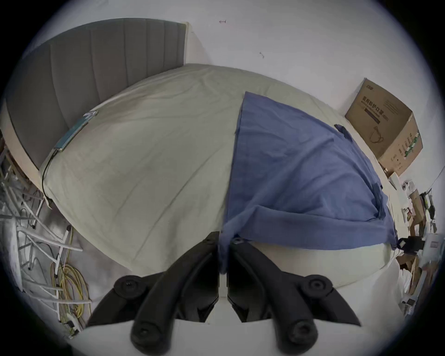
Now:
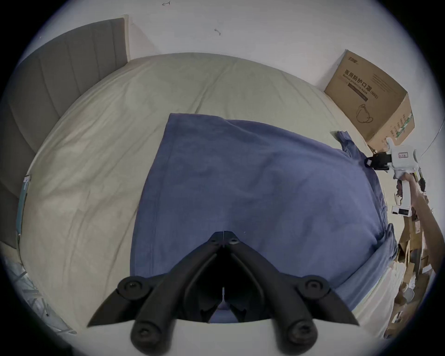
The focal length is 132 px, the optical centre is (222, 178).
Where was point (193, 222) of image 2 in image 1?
[269, 145]
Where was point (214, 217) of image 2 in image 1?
[279, 146]
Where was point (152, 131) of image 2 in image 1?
[236, 106]
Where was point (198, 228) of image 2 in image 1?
[272, 148]
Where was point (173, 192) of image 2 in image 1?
[257, 132]
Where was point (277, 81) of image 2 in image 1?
[306, 101]
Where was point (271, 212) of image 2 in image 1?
[306, 155]
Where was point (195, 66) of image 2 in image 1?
[248, 79]
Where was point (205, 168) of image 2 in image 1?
[271, 128]
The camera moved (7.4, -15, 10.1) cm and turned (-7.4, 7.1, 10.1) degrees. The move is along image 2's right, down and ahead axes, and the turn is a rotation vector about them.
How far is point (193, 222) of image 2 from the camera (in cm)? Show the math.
Same point in image 1: (269, 145)
Lens distortion: small
With the camera's turn undone = (269, 145) rotated by (7.4, -7.1, -10.1) degrees = (245, 121)
Parallax in y = 121 - 222 = -101 px
Pixels from centre = 121 - 178 = -57 px
Depth = (focal length * move down - pixels from centre * move ahead) / parallax = (132 * (-15) - (-57) * 10.1) / (-101) = (-1980 - (-575.7)) / (-101) = -1404.3 / (-101) = 13.9 cm
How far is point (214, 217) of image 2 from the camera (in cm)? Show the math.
Same point in image 1: (279, 146)
Lens distortion: small
With the camera's turn undone = (279, 146) rotated by (7.4, -7.1, -10.1) degrees = (255, 121)
Parallax in y = 121 - 217 = -96 px
Pixels from centre = 121 - 178 = -57 px
Depth = (focal length * move down - pixels from centre * move ahead) / parallax = (132 * (-15) - (-57) * 10.1) / (-96) = (-1980 - (-575.7)) / (-96) = -1404.3 / (-96) = 14.6 cm
